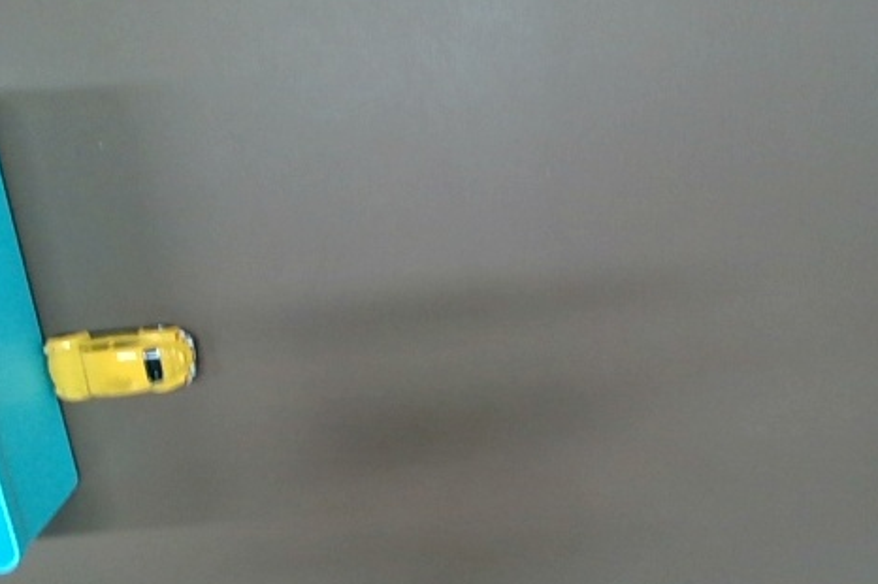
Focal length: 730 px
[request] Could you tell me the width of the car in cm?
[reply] 4.6 centimetres
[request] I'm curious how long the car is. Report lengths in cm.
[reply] 11.1 centimetres
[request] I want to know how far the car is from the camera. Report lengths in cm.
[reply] 51.9 centimetres
